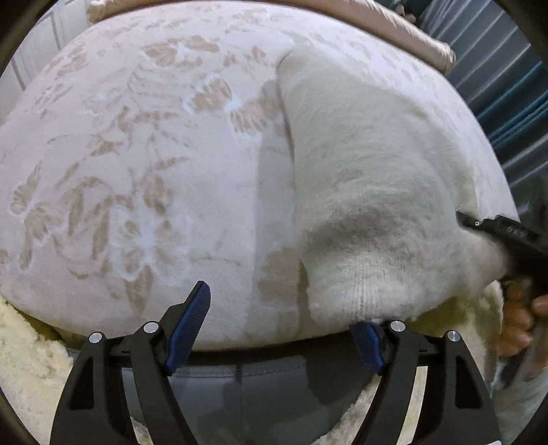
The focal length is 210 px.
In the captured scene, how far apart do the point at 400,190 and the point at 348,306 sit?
0.059m

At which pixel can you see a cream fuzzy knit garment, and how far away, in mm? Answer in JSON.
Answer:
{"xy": [370, 191], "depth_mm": 90}

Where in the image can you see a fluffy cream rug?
[30,369]

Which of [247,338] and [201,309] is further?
[247,338]

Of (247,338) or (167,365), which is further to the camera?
(247,338)

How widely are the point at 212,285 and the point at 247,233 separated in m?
0.044

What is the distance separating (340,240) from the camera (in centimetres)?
9.7

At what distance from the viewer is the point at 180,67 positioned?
19.1 cm

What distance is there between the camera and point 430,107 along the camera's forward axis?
13.46 inches

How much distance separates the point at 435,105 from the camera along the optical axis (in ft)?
1.215

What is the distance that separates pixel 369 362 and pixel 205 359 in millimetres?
107

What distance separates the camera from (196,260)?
13.3 centimetres

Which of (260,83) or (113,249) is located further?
(260,83)

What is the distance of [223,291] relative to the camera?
134mm

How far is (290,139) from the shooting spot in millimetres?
183

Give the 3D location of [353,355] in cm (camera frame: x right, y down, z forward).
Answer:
(6.7, 10.7, 14.6)

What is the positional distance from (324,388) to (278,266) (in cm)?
10.9

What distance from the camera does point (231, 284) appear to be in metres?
0.136

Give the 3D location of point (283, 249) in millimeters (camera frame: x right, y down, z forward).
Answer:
(6, 15, 153)

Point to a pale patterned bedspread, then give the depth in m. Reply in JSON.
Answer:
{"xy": [137, 154], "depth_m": 0.142}
